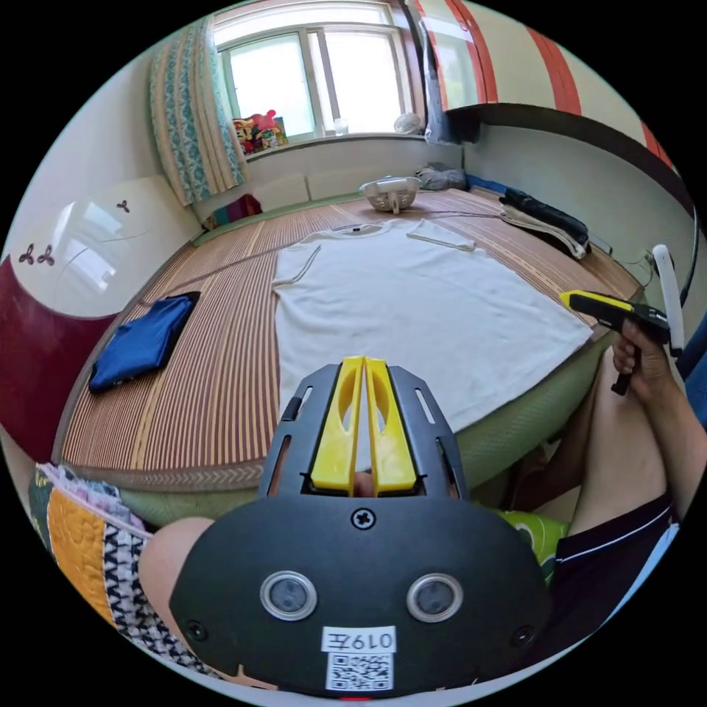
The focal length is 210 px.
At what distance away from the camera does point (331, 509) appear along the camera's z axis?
0.160ft

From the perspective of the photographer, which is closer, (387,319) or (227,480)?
(227,480)

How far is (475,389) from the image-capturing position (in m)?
0.304

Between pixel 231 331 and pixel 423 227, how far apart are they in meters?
0.778

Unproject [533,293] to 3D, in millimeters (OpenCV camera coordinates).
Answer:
(469, -177, 418)

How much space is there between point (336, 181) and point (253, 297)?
6.219 ft

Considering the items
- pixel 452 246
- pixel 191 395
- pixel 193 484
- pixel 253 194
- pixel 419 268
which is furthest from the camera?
pixel 253 194

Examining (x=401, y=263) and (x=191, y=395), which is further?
(x=401, y=263)

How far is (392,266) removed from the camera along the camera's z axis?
1.767ft

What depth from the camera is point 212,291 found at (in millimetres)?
651

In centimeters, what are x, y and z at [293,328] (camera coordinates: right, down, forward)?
(-13.1, -6.4, 41.2)

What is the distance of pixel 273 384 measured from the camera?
347 mm

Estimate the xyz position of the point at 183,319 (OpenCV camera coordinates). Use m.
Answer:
(-0.570, -0.134, 0.534)

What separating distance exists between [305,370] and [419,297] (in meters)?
0.299

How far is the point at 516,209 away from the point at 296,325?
3.971 ft

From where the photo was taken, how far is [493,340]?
1.174 feet

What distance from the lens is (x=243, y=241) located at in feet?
3.373

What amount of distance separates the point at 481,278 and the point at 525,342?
0.231m

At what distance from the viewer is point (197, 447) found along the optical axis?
27.7cm

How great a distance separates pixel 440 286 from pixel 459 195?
62.67 inches

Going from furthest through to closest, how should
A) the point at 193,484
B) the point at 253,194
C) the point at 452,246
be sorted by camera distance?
the point at 253,194
the point at 452,246
the point at 193,484

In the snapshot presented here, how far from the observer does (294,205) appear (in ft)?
5.182

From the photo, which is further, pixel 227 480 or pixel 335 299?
pixel 335 299
